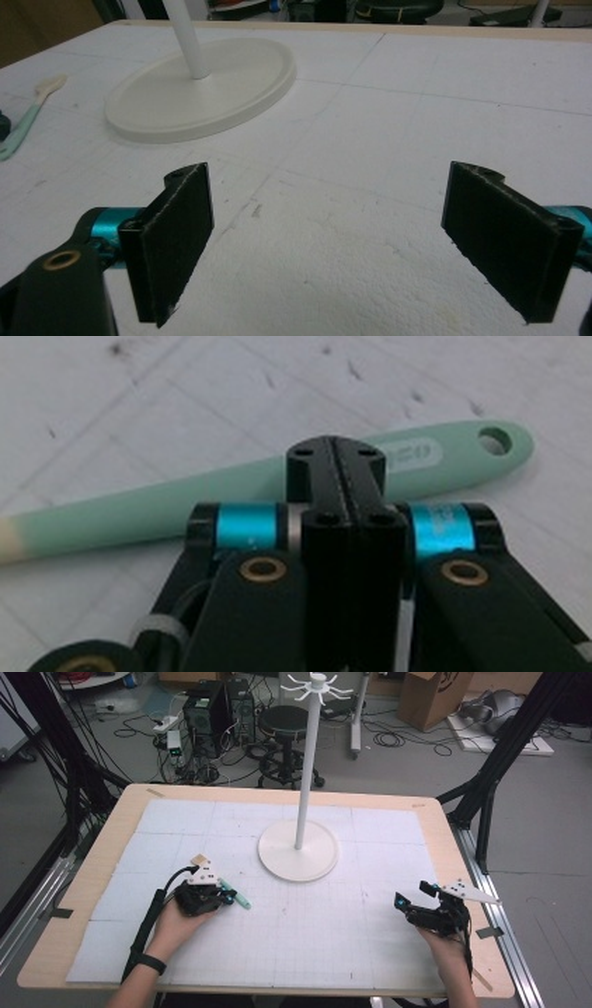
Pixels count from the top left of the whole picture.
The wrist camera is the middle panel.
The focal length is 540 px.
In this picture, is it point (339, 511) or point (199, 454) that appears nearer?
point (339, 511)

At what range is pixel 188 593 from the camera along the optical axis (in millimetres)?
74

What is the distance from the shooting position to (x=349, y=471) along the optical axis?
0.087m

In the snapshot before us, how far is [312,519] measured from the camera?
0.077 m

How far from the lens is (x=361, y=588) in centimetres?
7.8

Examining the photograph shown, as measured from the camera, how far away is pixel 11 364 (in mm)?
129

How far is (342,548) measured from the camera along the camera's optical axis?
0.076 meters

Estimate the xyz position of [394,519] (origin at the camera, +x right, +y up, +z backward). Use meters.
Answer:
(0.014, -0.002, -0.077)

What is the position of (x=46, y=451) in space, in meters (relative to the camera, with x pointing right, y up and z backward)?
(-0.056, 0.012, -0.119)

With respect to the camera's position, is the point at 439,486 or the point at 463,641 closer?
the point at 463,641

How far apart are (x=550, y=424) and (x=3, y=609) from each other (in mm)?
124

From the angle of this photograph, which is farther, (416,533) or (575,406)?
(575,406)

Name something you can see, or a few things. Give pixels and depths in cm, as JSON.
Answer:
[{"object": "brush", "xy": [162, 509], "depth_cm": 9.6}]

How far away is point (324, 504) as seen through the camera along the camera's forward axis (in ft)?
0.262

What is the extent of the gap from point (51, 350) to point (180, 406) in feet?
0.126

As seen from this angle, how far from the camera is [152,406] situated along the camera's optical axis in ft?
0.410

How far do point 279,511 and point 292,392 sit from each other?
0.054m

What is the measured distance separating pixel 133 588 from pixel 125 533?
0.036 feet
